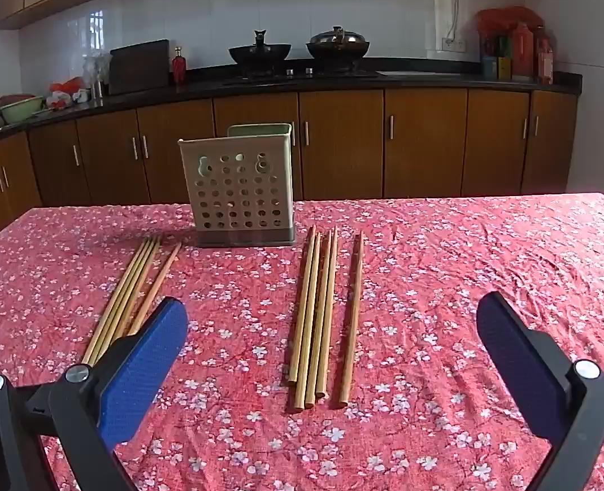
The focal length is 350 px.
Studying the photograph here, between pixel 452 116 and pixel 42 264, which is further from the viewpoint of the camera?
pixel 452 116

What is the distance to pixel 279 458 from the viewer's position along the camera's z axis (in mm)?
202

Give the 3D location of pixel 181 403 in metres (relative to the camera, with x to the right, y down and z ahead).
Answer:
(-0.095, 0.125, 0.241)

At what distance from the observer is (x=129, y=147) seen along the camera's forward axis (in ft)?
4.921

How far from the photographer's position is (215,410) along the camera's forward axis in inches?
9.36

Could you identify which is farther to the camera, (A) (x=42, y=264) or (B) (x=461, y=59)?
(B) (x=461, y=59)

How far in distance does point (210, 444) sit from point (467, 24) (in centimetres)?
238.0

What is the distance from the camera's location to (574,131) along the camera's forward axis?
1.460 m

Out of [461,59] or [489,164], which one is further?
[461,59]

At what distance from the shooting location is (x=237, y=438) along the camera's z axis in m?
0.217

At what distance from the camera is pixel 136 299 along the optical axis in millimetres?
354

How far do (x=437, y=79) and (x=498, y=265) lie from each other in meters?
1.358

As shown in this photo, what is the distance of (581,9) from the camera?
1105mm

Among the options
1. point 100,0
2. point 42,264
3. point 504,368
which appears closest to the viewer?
point 504,368

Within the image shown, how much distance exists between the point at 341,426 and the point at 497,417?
0.114 meters

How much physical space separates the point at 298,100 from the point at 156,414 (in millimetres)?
1417

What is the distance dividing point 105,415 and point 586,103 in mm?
2170

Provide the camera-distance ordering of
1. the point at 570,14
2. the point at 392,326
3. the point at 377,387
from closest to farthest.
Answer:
the point at 377,387 < the point at 392,326 < the point at 570,14

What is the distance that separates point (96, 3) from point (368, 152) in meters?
2.035

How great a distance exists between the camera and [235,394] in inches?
9.90

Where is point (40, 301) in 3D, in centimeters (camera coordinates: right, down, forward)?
(-32.4, 8.2, 34.0)

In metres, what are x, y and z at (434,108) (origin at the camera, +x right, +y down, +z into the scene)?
(0.608, -0.622, 1.438)

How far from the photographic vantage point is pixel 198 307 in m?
0.344
